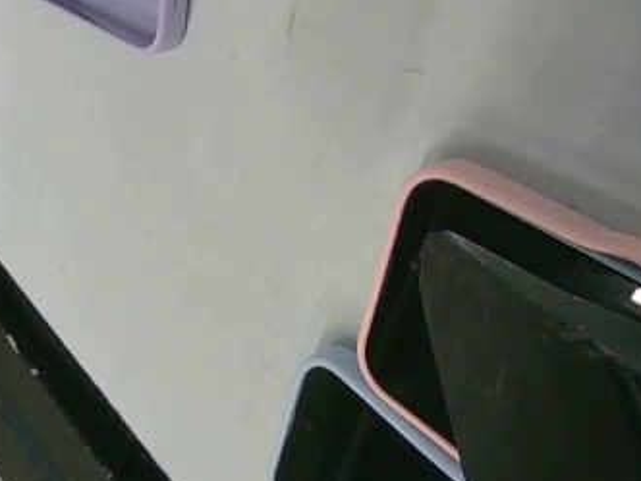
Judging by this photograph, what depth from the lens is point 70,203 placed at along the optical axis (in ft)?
1.148

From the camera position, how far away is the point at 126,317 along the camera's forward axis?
34.0cm

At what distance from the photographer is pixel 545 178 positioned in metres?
0.186

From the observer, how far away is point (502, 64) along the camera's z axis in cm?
18.4

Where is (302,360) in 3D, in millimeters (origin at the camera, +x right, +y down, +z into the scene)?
(-7, 40, 264)

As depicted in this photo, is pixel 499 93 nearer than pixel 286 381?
Yes

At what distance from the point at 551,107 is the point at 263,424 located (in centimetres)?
16.4

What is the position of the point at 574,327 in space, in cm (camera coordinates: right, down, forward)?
(3.1, 1.0, 10.0)

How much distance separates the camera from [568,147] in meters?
0.180

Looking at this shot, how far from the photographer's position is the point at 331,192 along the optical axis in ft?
0.767

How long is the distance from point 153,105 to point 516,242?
6.19 inches

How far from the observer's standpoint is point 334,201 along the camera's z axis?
23.4 cm

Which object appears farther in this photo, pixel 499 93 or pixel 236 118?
pixel 236 118

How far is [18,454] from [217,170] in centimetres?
29.3

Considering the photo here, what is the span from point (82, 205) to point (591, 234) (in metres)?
0.240

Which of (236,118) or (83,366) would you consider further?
(83,366)

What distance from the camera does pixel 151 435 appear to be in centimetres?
35.1

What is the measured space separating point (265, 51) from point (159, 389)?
0.558 feet

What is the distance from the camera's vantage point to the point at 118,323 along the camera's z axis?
1.134 ft

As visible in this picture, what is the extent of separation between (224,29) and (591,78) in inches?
4.81

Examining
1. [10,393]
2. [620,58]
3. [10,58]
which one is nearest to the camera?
[620,58]

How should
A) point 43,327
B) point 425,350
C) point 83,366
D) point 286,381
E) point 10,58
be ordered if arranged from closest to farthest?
point 425,350 < point 286,381 < point 10,58 < point 83,366 < point 43,327

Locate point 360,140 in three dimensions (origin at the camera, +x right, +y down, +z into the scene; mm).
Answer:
(11, -29, 220)
